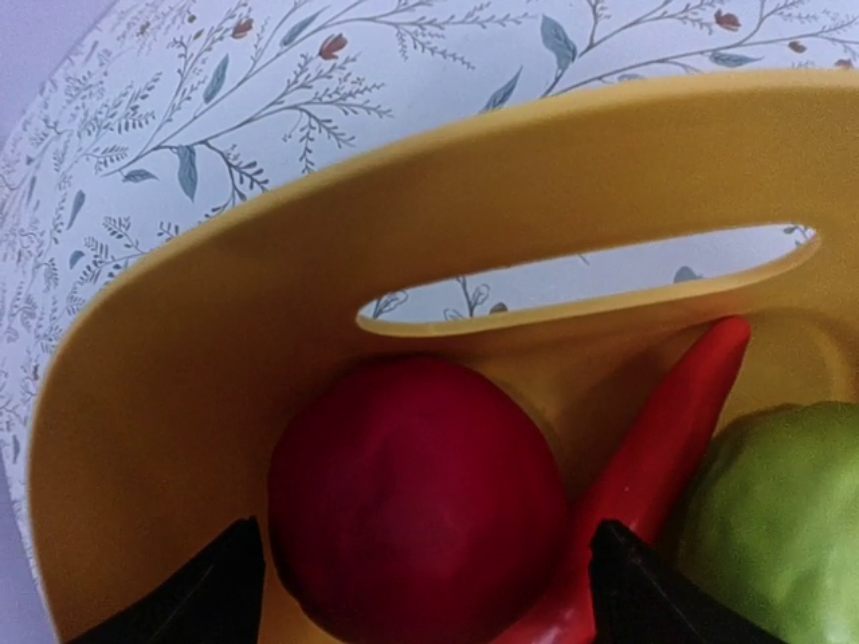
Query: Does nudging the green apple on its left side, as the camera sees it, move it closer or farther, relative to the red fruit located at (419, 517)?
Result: Farther
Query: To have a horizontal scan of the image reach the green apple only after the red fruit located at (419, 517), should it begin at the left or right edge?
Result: Left
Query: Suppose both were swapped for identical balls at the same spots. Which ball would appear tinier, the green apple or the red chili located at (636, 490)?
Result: The red chili
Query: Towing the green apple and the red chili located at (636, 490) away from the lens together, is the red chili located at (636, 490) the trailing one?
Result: No
